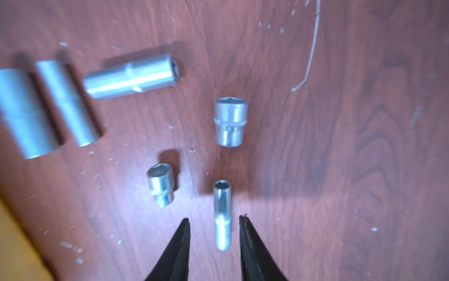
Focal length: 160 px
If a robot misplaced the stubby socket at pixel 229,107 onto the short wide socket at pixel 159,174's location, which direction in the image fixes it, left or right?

Right

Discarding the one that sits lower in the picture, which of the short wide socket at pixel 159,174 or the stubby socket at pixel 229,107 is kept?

The stubby socket

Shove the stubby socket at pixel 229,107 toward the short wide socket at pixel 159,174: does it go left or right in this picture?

Left

